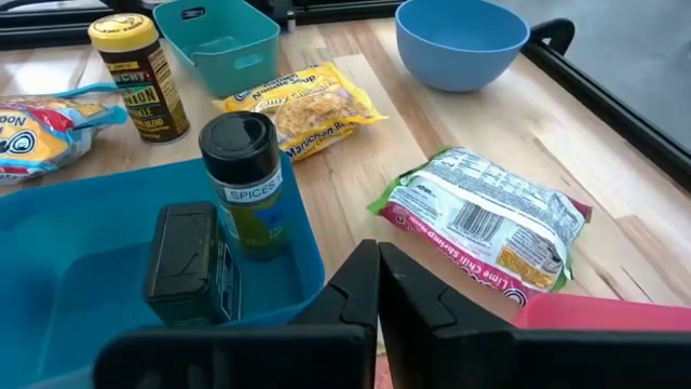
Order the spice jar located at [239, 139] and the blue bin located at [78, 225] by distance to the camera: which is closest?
The spice jar.

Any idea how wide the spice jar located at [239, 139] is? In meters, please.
0.040 m.

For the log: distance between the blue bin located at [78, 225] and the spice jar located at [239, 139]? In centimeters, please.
14.9 cm.

